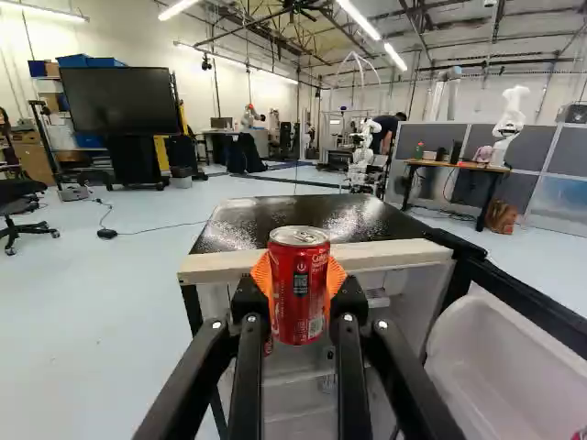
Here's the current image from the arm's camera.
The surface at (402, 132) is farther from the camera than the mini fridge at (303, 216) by 2.63 m.
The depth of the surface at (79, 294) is 1.37 m.
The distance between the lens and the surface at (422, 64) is 6.97 m.
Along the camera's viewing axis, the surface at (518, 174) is 2.64 m out.
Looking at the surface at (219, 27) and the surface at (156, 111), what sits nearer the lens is the surface at (156, 111).
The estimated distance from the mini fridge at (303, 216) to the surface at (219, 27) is 8.12 m.
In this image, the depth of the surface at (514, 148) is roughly 2.60 m.
